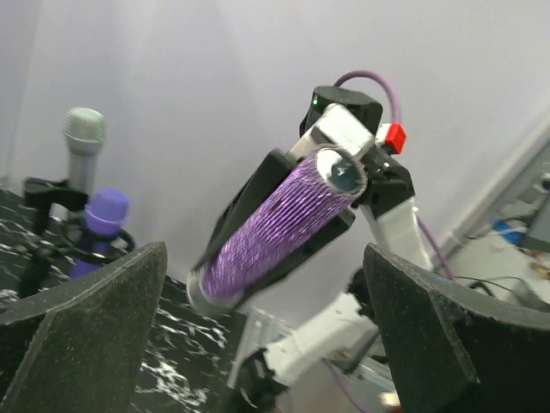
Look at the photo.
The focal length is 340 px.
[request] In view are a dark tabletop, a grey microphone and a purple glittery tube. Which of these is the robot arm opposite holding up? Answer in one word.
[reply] Tube
[request] What is the depth value of the silver-grey microphone located at [84, 140]? Answer in inches.
[reply] Approximately 16.7 in
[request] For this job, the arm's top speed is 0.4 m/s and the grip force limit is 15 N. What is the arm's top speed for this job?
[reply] 0.4 m/s
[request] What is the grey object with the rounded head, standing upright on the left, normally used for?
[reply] It is normally used to pick up a voice or other sound so it can be amplified or recorded.
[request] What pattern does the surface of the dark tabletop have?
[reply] It has white, marble-like veins on black.
